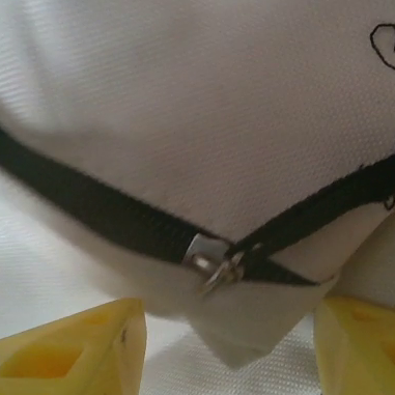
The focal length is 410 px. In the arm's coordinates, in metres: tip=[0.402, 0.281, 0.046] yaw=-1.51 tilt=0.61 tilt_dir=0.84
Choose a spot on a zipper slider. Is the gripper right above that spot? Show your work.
Zipper slider: at (213, 261)
Going straight down, the gripper lands at: (234, 314)
Gap right in the image ≈ -0.003 m
Gap up in the image ≈ 0.013 m
Image right, in the arm's axes = (cos(yaw), sin(yaw)) = (cos(-1.51), sin(-1.51)) = (0.061, -0.998)
Image up, in the arm's axes = (-sin(yaw), cos(yaw)) = (0.998, 0.061)
Move = gap right * image right + gap up * image up = -0.003 * (0.061, -0.998) + 0.013 * (0.998, 0.061) = (0.013, 0.004) m
Target = tip + move = (0.402, 0.281) + (0.013, 0.004) = (0.415, 0.285) m
Distance to move = sqrt(0.013^2 + 0.004^2) = 0.014 m
Lined up (within 0.02 m)? 0.014 < 0.02, so yes
